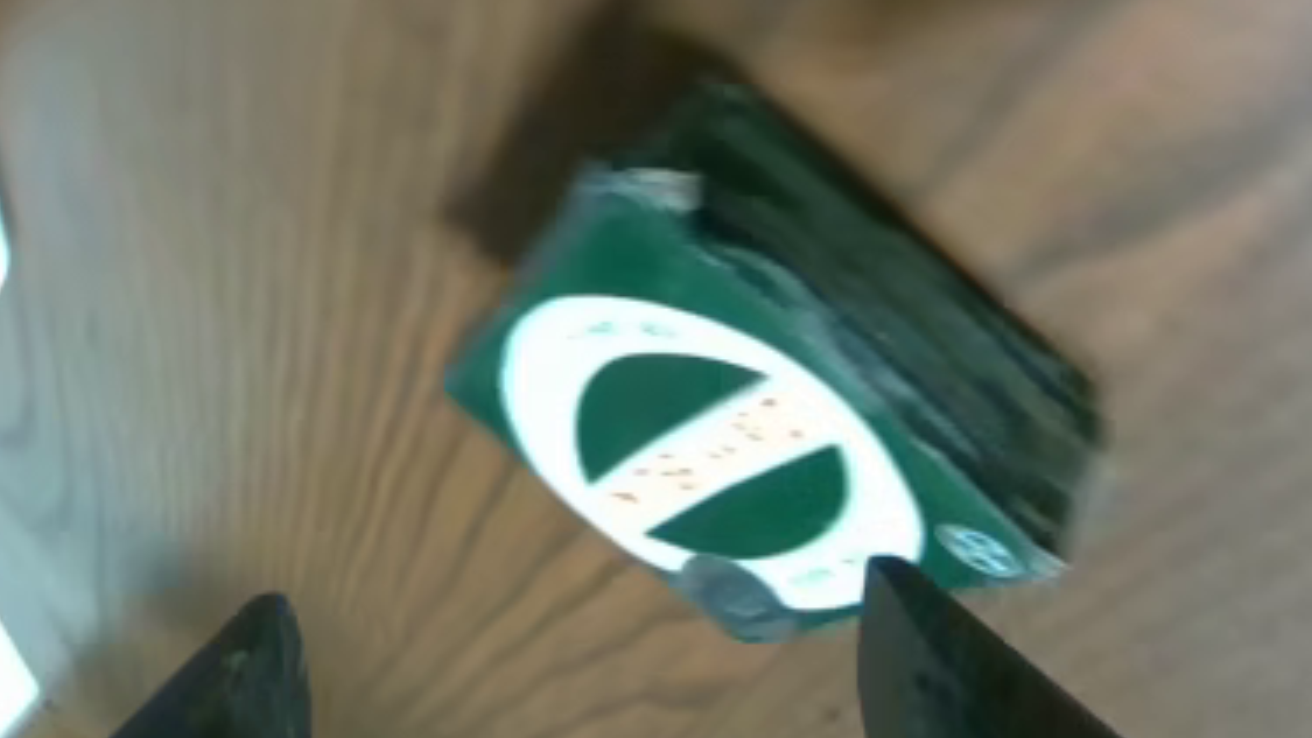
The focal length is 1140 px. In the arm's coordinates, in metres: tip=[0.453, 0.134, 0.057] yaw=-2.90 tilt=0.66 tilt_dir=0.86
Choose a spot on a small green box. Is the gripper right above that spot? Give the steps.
Small green box: at (753, 375)
Where the gripper would land: (770, 335)
Error right in the picture ≈ -0.001 m
Error up in the picture ≈ -0.007 m
Picture right, in the arm's axes = (cos(yaw), sin(yaw)) = (cos(-2.90), sin(-2.90)) = (-0.971, -0.239)
Picture up, in the arm's axes = (-sin(yaw), cos(yaw)) = (0.239, -0.971)
Move = error right × picture right + error up × picture up = -0.001 × (-0.971, -0.239) + (-0.007) × (0.239, -0.971) = (-0.001, 0.007) m
Goal = tip + move = (0.453, 0.134) + (-0.001, 0.007) = (0.452, 0.141) m
Length of the move = √((-0.001)² + 0.007²) = 0.007 m
Lined up (within 0.02 m)? 0.007 < 0.02, so yes
